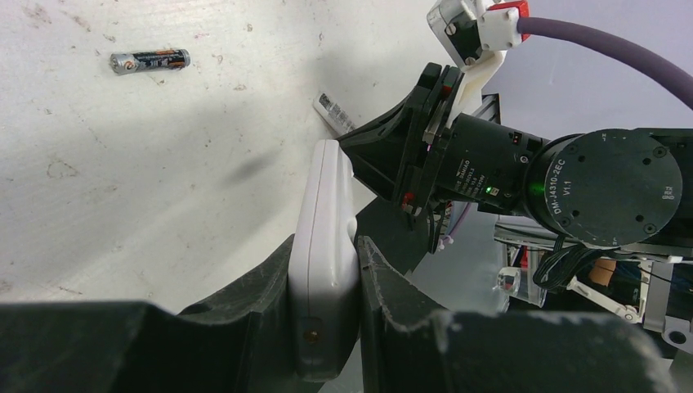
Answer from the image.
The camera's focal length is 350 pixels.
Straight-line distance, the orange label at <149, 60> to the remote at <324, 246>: 164 millimetres.
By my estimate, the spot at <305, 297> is 99 millimetres from the camera.
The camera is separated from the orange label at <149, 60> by 197 millimetres.
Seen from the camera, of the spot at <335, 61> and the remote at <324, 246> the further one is the spot at <335, 61>.
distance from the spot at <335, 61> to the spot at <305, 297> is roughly 281 millimetres
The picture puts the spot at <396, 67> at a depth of 415 millimetres.
